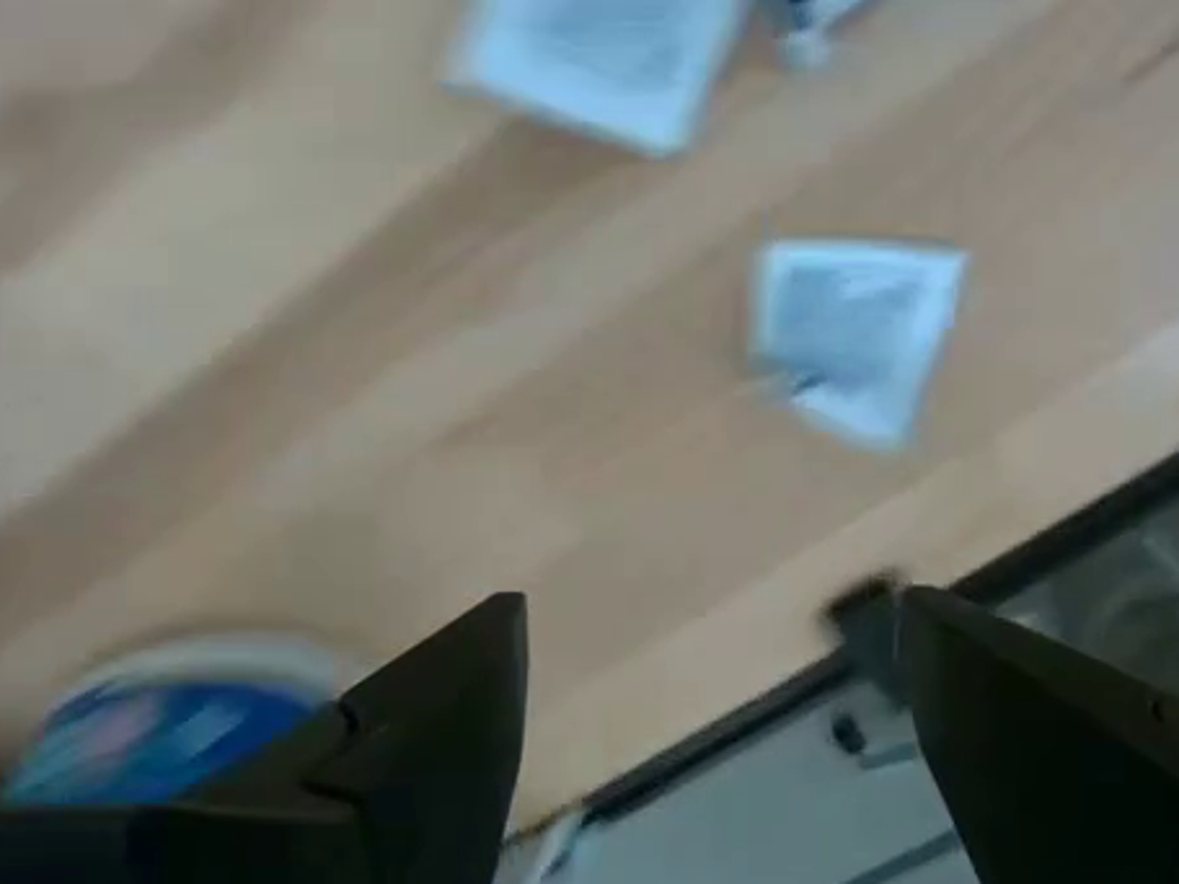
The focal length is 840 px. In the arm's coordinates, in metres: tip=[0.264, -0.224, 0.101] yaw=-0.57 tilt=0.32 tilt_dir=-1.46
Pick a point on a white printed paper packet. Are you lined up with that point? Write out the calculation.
White printed paper packet: pixel (857, 298)
Going straight down, the gripper lands at: (588, 318)
Offset right in the picture ≈ 0.064 m
Offset up in the picture ≈ 0.001 m
Picture right, in the arm's axes = (cos(yaw), sin(yaw)) = (cos(-0.57), sin(-0.57)) = (0.842, -0.540)
Picture up, in the arm's axes = (-sin(yaw), cos(yaw)) = (0.540, 0.842)
Move = offset right × picture right + offset up × picture up = 0.064 × (0.842, -0.540) + 0.001 × (0.540, 0.842) = (0.054, -0.034) m
New position = tip + move = (0.264, -0.224) + (0.054, -0.034) = (0.318, -0.258) m
Length of the move = √(0.054² + (-0.034)²) = 0.064 m
Lined up (within 0.02 m)? 0.064 ≥ 0.02, so no
